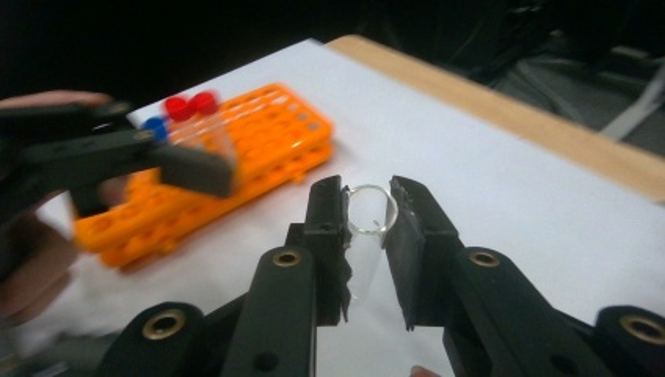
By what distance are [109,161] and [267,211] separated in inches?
7.33

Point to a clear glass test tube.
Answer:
(366, 236)

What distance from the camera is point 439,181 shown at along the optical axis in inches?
13.63

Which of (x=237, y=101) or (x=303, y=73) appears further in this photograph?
(x=303, y=73)

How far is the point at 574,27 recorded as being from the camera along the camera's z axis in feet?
5.15

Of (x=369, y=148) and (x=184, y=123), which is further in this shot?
(x=369, y=148)

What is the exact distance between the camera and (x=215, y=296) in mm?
276

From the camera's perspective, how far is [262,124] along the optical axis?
354mm

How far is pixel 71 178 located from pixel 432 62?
62.20 inches

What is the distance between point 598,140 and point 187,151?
452 millimetres

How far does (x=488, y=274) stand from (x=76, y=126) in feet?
0.68

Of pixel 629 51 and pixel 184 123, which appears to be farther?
pixel 629 51

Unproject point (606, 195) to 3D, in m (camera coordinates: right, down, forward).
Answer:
(0.259, 0.006, 0.318)

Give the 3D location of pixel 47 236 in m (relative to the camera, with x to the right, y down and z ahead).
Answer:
(-0.146, 0.024, 0.173)

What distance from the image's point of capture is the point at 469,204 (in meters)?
0.32

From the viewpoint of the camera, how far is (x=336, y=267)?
77 mm

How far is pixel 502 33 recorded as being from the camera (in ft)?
4.90

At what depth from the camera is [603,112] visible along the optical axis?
1.39 m
